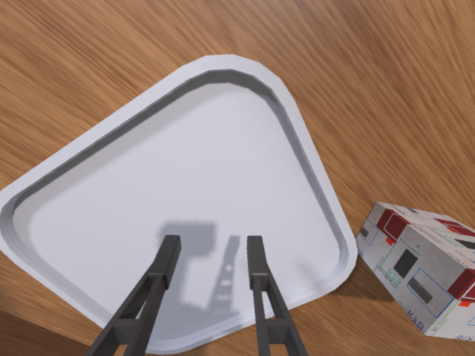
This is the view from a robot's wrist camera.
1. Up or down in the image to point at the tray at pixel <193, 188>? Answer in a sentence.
Going by the hand-eye camera, the hand must shift toward the tray up.
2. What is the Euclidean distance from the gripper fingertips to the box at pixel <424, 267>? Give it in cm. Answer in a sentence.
The distance from the fingertips to the box is 12.7 cm.
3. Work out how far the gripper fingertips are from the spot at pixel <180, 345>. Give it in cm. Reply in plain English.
Distance from the fingertips to the spot at pixel <180, 345>: 17.9 cm.
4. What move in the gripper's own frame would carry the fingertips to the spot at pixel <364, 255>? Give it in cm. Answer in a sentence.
The three-part move needed to put the fingertips on the spot at pixel <364, 255> is 11.9 cm right, 4.7 cm down and 3.5 cm forward.
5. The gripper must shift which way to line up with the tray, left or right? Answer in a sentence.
The lateral correction needed for the tray is to the left.
